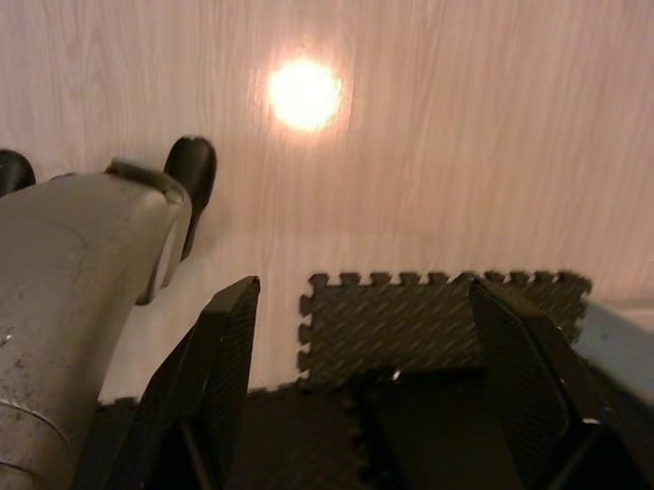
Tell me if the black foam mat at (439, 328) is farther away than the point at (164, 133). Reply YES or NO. YES
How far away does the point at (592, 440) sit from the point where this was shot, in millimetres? Roughly 61 millimetres.
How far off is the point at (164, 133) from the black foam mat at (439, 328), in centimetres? Looks like 52.5 centimetres.
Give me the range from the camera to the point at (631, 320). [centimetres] 72.8 centimetres or so.
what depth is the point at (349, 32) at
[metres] That's 0.579 metres.
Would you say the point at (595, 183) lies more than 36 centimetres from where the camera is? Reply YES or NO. YES
